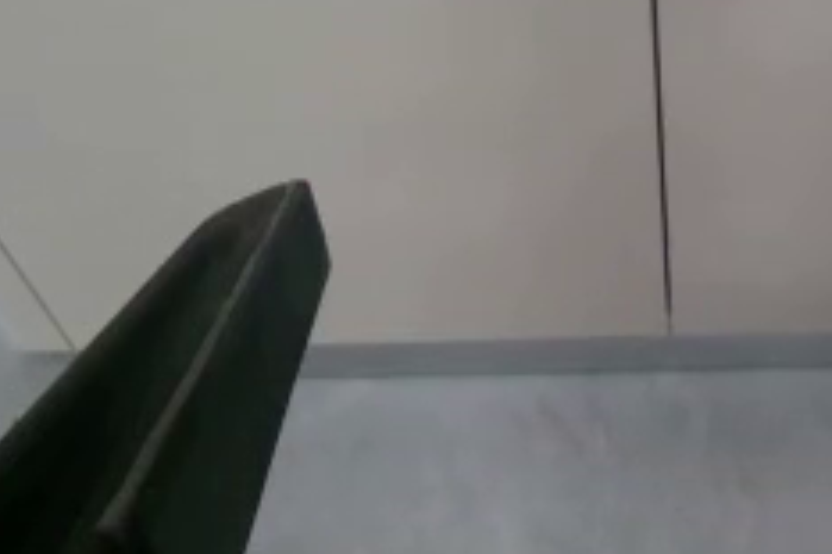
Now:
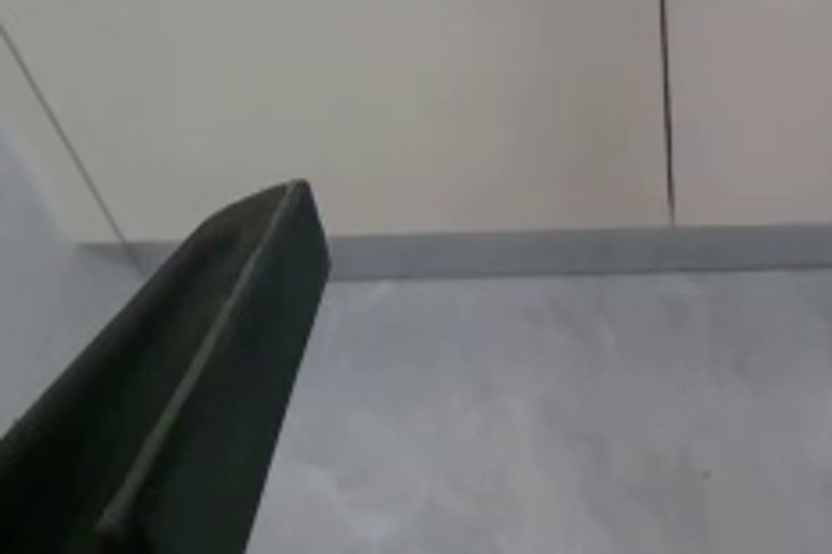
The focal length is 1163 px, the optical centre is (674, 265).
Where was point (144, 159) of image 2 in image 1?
[92, 271]
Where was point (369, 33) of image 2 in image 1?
[334, 147]
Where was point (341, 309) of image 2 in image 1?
[312, 410]
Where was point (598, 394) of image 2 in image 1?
[590, 512]
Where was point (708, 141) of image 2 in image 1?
[710, 253]
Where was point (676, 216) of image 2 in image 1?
[673, 323]
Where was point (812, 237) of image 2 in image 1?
[821, 337]
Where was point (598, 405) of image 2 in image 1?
[590, 525]
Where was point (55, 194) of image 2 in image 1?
out of view
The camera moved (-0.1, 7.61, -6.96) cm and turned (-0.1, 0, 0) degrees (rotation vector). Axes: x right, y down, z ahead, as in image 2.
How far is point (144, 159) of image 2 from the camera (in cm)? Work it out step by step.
In image 1: (92, 271)
Lens distortion: small
Without the rotation = (92, 271) rotated by (0.1, 0, 0) degrees = (92, 269)
Parallax in y = 269 - 159 = 110 px
Pixels from centre = 269 - 265 = 4 px
Depth = (focal length * move down - pixels from centre * move ahead) / parallax = (1163 * 7.61 - 4 * (-6.96)) / 110 = (8850.43 - (-27.84)) / 110 = 8878.27 / 110 = 80.7 cm
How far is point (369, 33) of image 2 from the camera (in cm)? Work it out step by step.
In image 1: (334, 147)
Lens distortion: small
Without the rotation = (334, 147) rotated by (0.1, 0, 0) degrees = (334, 145)
Parallax in y = 145 - 33 = 112 px
Pixels from centre = 145 - 265 = -120 px
Depth = (focal length * move down - pixels from centre * move ahead) / parallax = (1163 * 7.61 - (-120) * (-6.96)) / 112 = (8850.43 - 835.2) / 112 = 8015.23 / 112 = 71.6 cm
